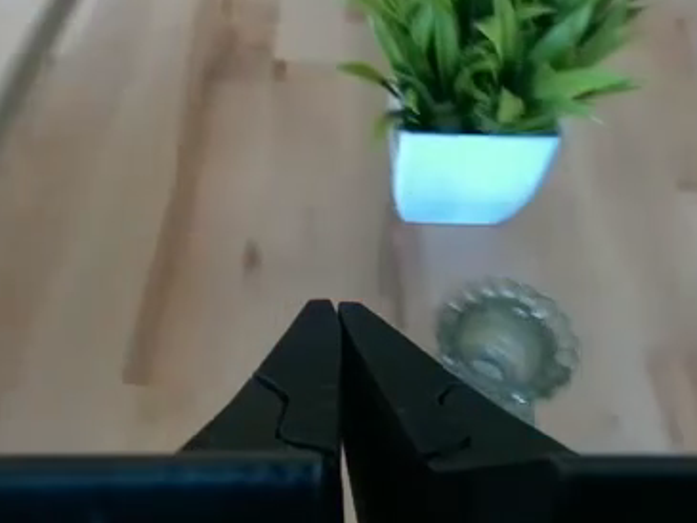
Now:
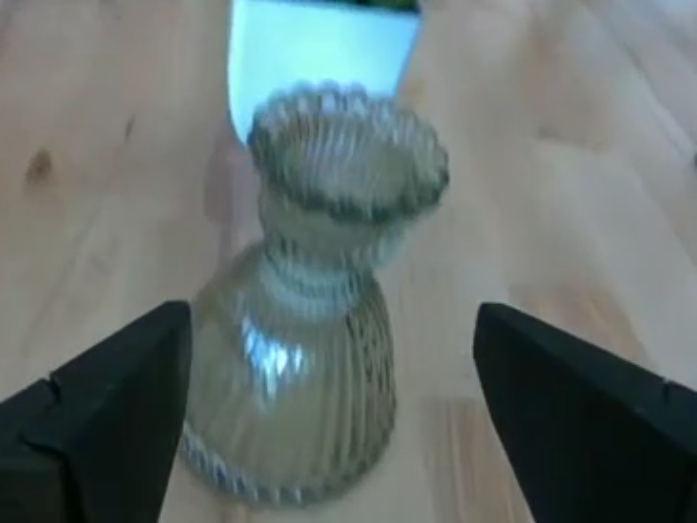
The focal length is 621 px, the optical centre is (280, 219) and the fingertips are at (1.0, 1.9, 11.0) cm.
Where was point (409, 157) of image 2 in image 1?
[550, 336]
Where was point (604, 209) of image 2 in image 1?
out of view
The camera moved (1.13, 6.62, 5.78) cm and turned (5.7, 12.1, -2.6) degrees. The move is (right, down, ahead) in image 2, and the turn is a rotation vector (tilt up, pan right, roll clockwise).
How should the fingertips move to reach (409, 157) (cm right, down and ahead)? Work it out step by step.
In image 1: (550, 336)
Lens distortion: small
Without the rotation = (550, 336) rotated by (-5.7, -12.1, 2.6) degrees = (403, 401)
Shift in y = 401 - 157 = 244 px
Pixels from centre = 401 - 219 = 182 px
Depth = (focal length * move down - pixels from centre * move ahead) / shift = (621 * 6.62 - 182 * 5.78) / 244 = (4111.02 - 1051.96) / 244 = 3059.06 / 244 = 12.5 cm
Right of the camera = (x - centre x) * depth / focal length = (409 - 280) * 12.5 / 621 = 2.6 cm
Down from the camera = (y - centre y) * depth / focal length = (157 - 219) * 12.5 / 621 = -1.2 cm
Offset = (right, down, depth) - fingertips = (2.6, -1.2, 12.5) - (1.0, 1.9, 11.0) = (1.6, -3.1, 1.5) cm
Would the fingertips close on that exact spot? no
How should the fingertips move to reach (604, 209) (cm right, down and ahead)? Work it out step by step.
In image 1: out of view, so can't triangulate
Depth ≈ 27.3 cm
Right of the camera ≈ 14.4 cm
Down from the camera ≈ -0.5 cm
Offset = (right, down, depth) - fingertips = (14.4, -0.5, 27.3) - (1.0, 1.9, 11.0) = (13.4, -2.4, 16.3) cm
Would the fingertips close on that exact spot? no
